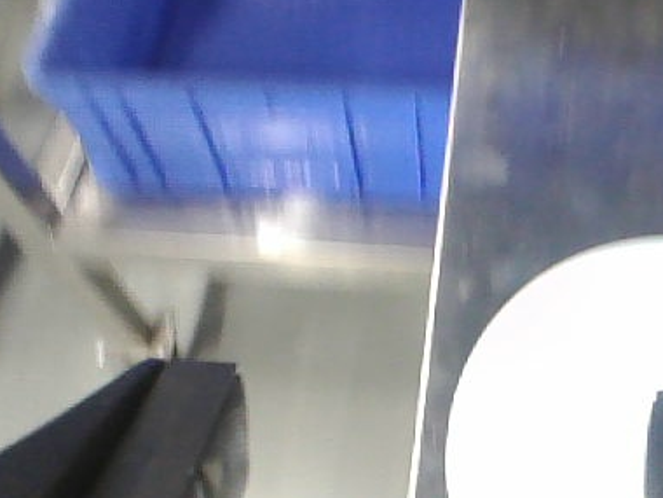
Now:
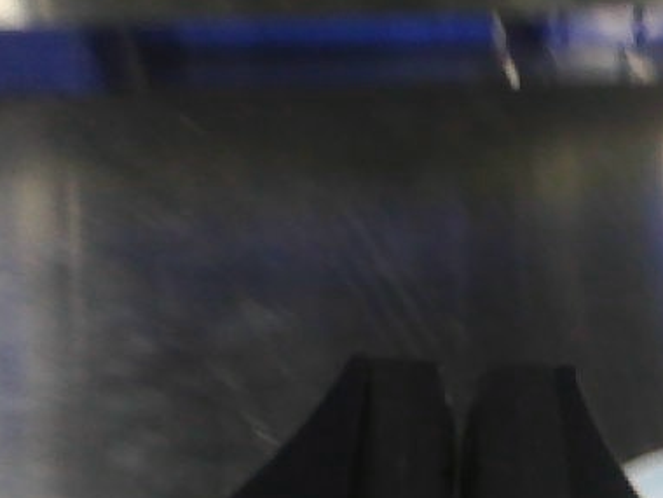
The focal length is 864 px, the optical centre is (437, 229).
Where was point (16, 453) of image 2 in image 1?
[561, 168]
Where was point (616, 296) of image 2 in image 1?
out of view
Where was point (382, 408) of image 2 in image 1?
on the gripper
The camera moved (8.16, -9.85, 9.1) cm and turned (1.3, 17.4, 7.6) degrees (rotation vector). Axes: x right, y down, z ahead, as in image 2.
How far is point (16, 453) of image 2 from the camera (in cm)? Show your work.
Same point in image 1: (561, 168)
Lens distortion: small
With the camera's turn undone = (561, 168) rotated by (-1.3, -17.4, -7.6) degrees = (289, 189)
Disparity in x = 289 − 16 = 273 px
Pixels from centre = 289 − 437 = -148 px
Depth = (focal length × move right − pixels from centre × move ahead) ÷ disparity = (864 × 8.16 − (-148) × 9.1) ÷ 273 = (7050.24 − (-1346.8)) ÷ 273 = 8397.04 ÷ 273 = 30.8 cm
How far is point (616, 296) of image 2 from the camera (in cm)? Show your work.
Same point in image 1: out of view, so can't triangulate
Estimated depth ≈ 39.4 cm
